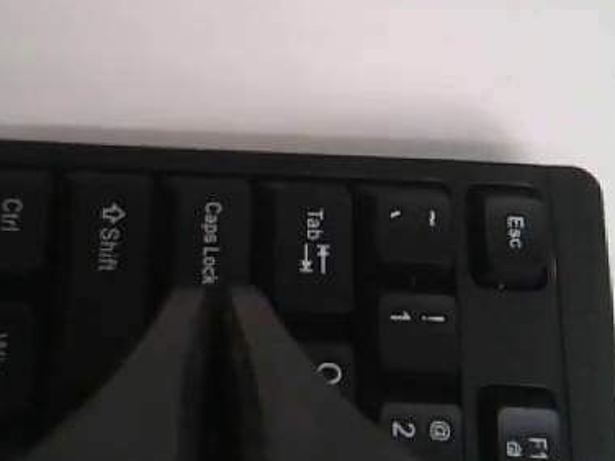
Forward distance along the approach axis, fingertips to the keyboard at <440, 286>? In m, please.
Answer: 0.032 m.
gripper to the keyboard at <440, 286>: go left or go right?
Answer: Right.
